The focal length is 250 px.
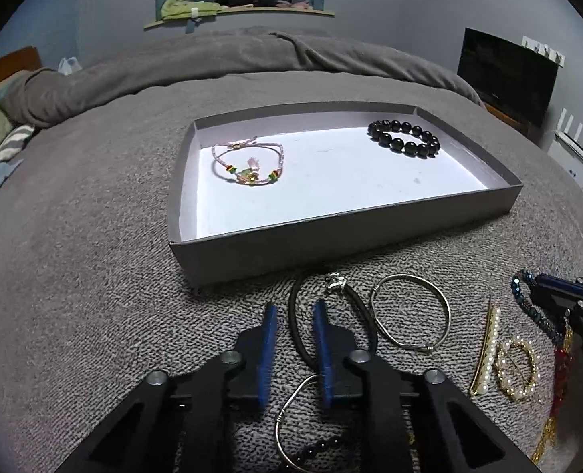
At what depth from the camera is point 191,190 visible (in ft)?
0.569

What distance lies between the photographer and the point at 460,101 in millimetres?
562

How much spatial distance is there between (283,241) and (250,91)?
1.353 feet

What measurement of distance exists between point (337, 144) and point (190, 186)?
6.14 inches

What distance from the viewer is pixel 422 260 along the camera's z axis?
14.0 centimetres

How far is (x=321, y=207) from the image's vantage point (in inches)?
6.91

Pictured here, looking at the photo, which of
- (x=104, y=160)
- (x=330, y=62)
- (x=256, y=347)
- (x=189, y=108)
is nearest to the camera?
(x=256, y=347)

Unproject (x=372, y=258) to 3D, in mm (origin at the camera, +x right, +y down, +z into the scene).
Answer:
(48, 13, 141)

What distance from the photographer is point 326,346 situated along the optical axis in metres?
0.084

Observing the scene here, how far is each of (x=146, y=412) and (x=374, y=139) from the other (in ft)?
0.994

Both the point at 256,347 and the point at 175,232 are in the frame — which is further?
the point at 175,232

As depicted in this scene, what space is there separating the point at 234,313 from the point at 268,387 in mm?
49

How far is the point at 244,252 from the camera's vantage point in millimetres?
114

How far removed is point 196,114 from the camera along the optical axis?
0.328 meters

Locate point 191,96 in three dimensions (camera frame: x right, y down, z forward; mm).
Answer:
(-203, -287, 413)

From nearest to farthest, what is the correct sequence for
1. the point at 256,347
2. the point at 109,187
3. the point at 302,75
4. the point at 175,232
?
1. the point at 256,347
2. the point at 175,232
3. the point at 109,187
4. the point at 302,75

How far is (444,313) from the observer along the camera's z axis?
0.114 m

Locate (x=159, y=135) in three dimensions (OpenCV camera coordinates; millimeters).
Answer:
(-177, -138, 278)

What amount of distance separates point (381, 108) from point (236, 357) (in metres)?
0.317

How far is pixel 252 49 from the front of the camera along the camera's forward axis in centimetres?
53.5

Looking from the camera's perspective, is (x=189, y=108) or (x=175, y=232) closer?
(x=175, y=232)

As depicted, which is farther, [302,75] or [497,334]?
[302,75]

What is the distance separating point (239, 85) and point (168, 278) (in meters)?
0.483
